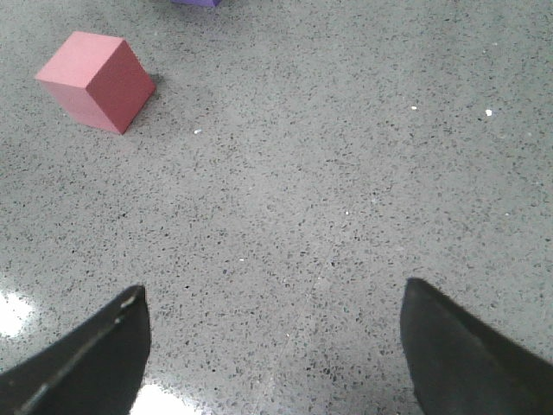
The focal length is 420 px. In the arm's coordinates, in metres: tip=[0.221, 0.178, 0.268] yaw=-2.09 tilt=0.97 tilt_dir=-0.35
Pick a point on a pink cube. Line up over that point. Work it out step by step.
Pink cube: at (95, 75)
Going straight down, the gripper lands at: (350, 402)
Offset right in the image ≈ -0.170 m
Offset up in the image ≈ 0.237 m
Image right, in the arm's axes = (cos(yaw), sin(yaw)) = (cos(-2.09), sin(-2.09)) = (-0.496, -0.868)
Image up, in the arm's axes = (-sin(yaw), cos(yaw)) = (0.868, -0.496)
Move = offset right × image right + offset up × image up = -0.170 × (-0.496, -0.868) + 0.237 × (0.868, -0.496) = (0.290, 0.030) m
Goal = tip + move = (0.221, 0.178) + (0.290, 0.030) = (0.511, 0.208) m
Distance to move = √(0.290² + 0.030²) = 0.292 m
Lined up before the move (within 0.02 m)? 0.292 ≥ 0.02, so no
